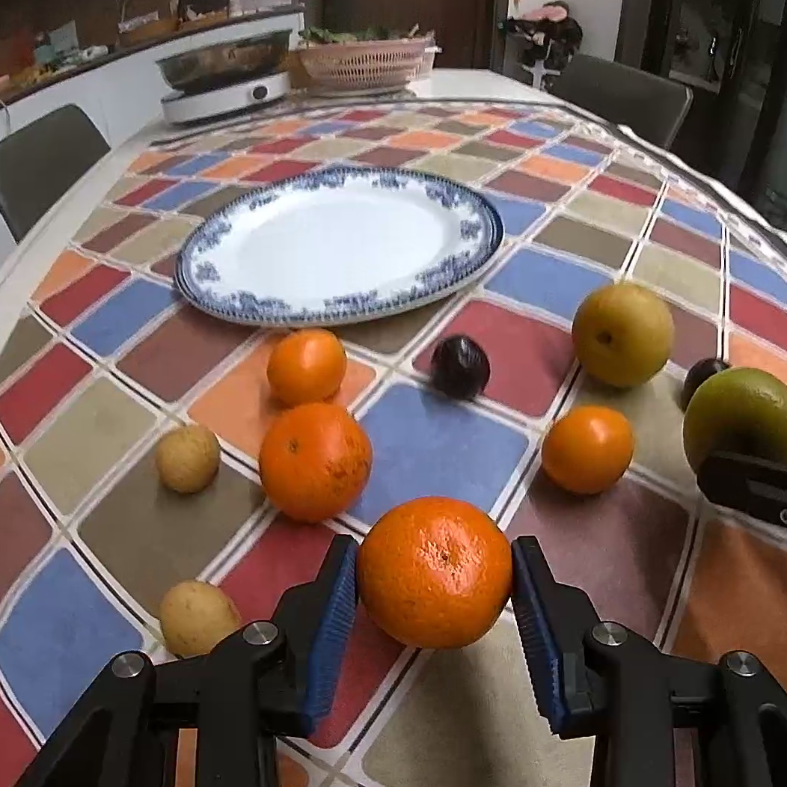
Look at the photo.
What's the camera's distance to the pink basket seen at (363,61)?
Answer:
Roughly 22.4 in.
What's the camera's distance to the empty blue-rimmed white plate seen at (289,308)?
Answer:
Roughly 8.8 in.
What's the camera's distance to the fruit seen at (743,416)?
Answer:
Roughly 5.1 in.
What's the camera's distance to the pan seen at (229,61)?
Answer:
Roughly 20.4 in.
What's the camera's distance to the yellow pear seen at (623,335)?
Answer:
Roughly 7.1 in.
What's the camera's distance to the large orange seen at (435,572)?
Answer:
Roughly 3.8 in.
